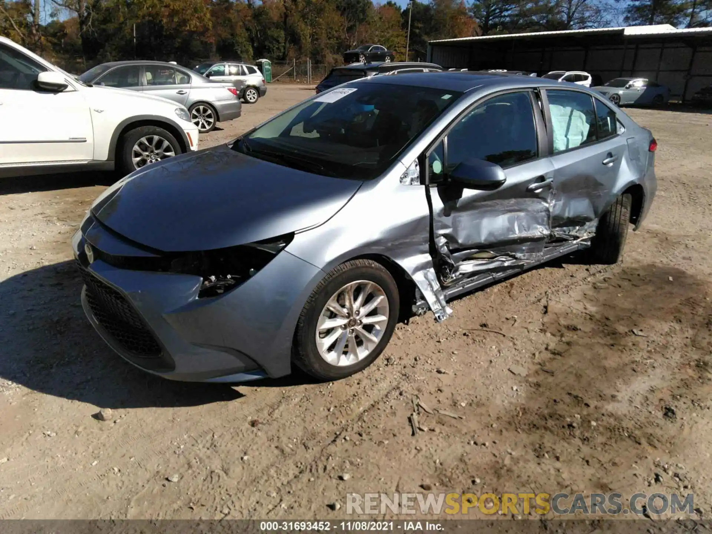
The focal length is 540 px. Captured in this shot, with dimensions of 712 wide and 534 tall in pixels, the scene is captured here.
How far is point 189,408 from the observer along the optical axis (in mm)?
2898

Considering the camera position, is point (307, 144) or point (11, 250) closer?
point (307, 144)

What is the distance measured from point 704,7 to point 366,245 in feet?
201

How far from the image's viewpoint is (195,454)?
2.60 m

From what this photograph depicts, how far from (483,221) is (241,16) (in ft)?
187

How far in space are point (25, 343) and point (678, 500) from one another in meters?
3.67

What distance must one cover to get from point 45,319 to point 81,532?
1911mm

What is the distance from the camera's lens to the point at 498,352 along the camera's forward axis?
3.53m

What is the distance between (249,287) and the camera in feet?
8.50

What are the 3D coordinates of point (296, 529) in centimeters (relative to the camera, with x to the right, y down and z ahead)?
(-25, 108, 223)

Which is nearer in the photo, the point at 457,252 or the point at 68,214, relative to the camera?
the point at 457,252

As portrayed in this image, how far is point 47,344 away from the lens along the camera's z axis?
3375 mm

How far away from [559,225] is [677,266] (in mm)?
1709

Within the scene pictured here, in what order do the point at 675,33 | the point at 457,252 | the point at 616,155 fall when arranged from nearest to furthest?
the point at 457,252
the point at 616,155
the point at 675,33

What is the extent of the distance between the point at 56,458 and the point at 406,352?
2.00 metres

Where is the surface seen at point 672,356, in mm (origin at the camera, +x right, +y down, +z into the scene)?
(2088, 589, 3582)

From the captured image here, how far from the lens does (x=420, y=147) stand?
325cm

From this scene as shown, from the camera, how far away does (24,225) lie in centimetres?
547

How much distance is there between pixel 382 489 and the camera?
2.42m

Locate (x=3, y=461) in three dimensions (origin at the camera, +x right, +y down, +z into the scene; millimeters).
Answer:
(-1636, 903, 2514)

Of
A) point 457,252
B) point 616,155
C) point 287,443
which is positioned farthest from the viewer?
point 616,155

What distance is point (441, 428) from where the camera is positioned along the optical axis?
2.81 m

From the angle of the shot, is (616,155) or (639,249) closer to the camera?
(616,155)
